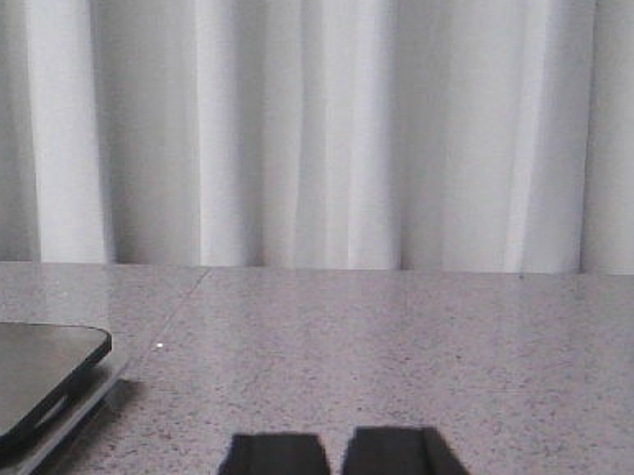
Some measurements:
Along the viewing direction, how far away is point (68, 94), in cm?
About 72.0 cm
Depth to point (212, 421), please. Report lengths in cm.
About 42.6 cm
How far off is point (32, 237) from point (5, 178), in cm?
About 6.0 cm
What's the z-distance of point (345, 36) from the camera, in cm?
About 70.7 cm
How far does the camera sit from point (486, 86), in cm?
About 71.1 cm
the depth at point (329, 179), in cm?
About 74.4 cm
Say the depth of point (32, 237). Report lengths in cm.
About 78.6 cm
